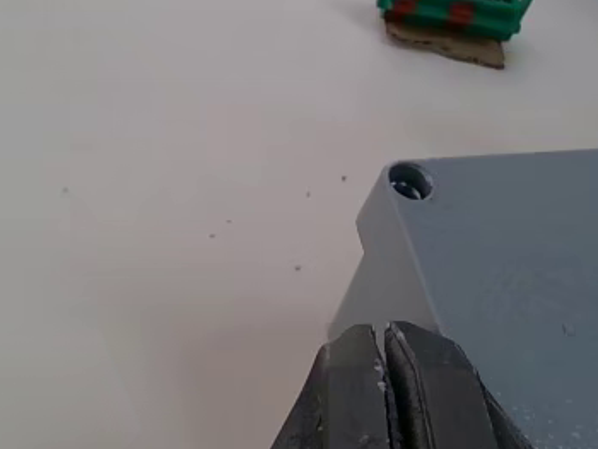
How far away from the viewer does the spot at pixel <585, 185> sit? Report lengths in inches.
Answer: It's about 5in away.
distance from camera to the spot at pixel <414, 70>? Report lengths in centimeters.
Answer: Approximately 21cm.
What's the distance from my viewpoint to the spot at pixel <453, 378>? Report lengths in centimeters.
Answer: The spot at pixel <453, 378> sits about 8cm away.
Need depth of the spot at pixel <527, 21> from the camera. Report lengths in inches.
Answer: Depth: 9in.
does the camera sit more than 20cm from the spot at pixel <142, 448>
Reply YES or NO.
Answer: NO.
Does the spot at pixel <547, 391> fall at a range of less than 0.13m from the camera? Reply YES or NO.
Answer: YES.
